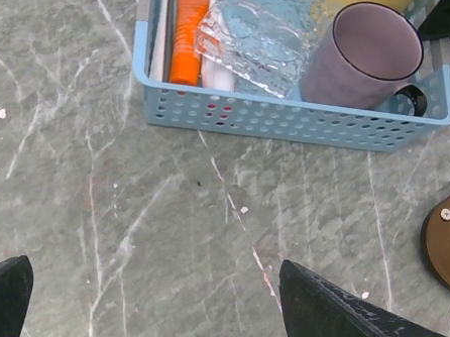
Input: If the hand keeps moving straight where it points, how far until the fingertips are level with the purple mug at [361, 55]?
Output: around 31.1cm
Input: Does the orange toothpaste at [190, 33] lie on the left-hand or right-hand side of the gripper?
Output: right
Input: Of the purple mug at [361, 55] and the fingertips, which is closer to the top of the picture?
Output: the purple mug at [361, 55]
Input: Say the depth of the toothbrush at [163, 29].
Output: around 45.8cm
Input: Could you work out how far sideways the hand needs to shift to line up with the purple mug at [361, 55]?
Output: right: 18.9cm
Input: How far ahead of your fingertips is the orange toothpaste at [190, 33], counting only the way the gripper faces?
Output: around 35.4cm
